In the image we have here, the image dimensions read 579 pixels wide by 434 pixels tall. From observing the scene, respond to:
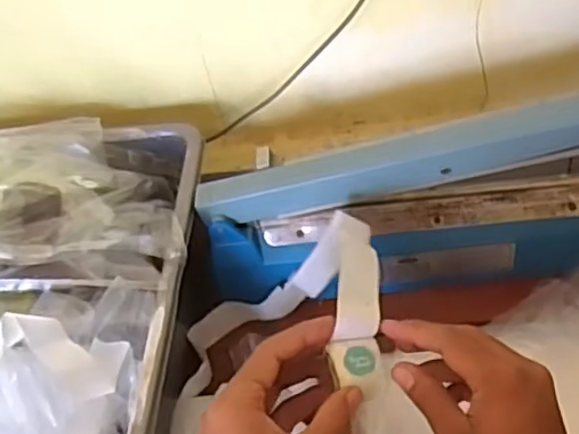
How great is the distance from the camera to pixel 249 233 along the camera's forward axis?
0.599m

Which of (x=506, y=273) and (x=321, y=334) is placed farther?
(x=506, y=273)

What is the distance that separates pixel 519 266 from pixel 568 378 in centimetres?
11.0

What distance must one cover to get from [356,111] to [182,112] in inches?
6.92

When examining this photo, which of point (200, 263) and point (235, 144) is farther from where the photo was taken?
point (235, 144)

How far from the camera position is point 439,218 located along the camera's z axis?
0.586m

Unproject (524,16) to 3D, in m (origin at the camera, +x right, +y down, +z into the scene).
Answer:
(0.216, -0.184, 0.612)

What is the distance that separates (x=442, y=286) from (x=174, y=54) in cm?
33.7

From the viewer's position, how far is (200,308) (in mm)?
628

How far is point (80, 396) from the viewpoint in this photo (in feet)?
1.494

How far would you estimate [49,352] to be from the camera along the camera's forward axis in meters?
0.455

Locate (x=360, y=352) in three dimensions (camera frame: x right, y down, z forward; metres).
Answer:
(0.047, 0.090, 0.447)

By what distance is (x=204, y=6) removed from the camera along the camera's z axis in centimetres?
66.8

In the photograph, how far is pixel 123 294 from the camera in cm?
50.2

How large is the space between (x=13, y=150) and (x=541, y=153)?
45.3 cm

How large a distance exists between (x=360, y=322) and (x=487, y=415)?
4.25 inches

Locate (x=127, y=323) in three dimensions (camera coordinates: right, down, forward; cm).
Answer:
(-11.3, 7.6, 50.4)

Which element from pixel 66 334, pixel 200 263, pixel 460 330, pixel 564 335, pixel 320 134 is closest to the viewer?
pixel 460 330

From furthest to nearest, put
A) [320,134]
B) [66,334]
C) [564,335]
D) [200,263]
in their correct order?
[320,134]
[200,263]
[564,335]
[66,334]

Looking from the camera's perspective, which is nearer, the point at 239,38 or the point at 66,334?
the point at 66,334

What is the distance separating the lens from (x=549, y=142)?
0.538 m

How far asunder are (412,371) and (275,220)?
0.216 metres

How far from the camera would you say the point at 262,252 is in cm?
60.6
